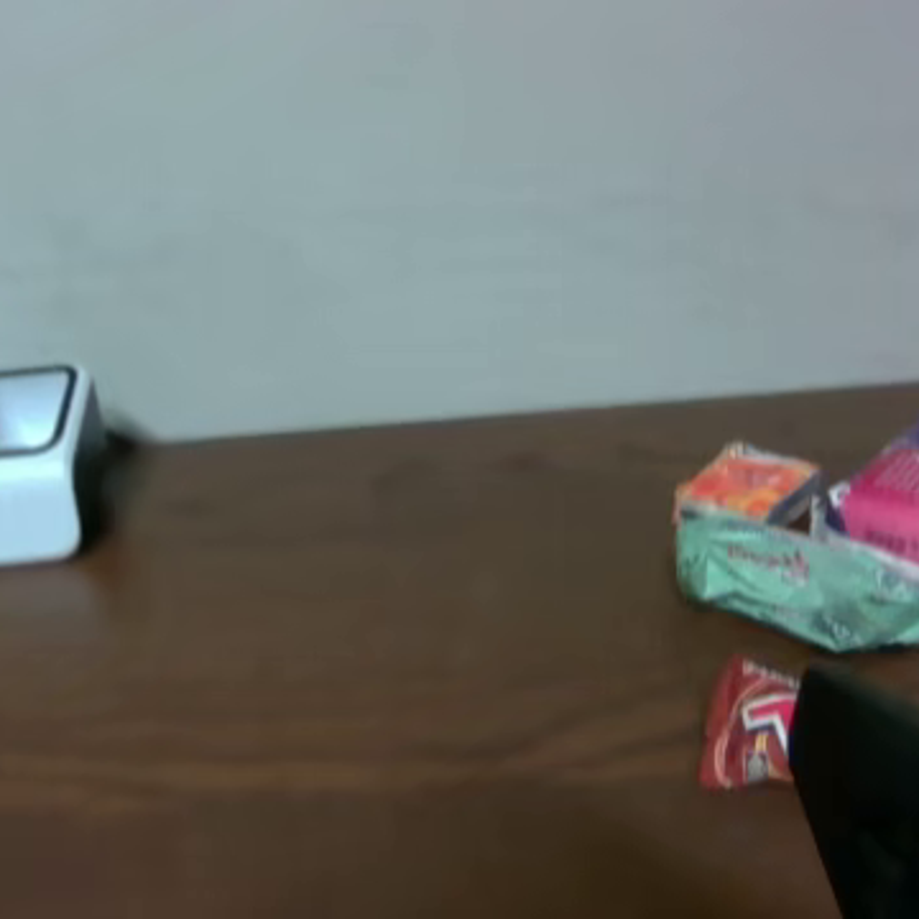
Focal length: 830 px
How much reach is still needed along the approach axis to get level with the green packet? [inches] Just the number. Answer: 9.7
Camera-to-red candy bar located at x=754, y=698 range? [inches] Just the number. Answer: 12.3
Need the left-right offset of the red candy bar located at x=754, y=698 wrt the fingertips. [inches] Just the number. Count left as positive. Answer: -5.9
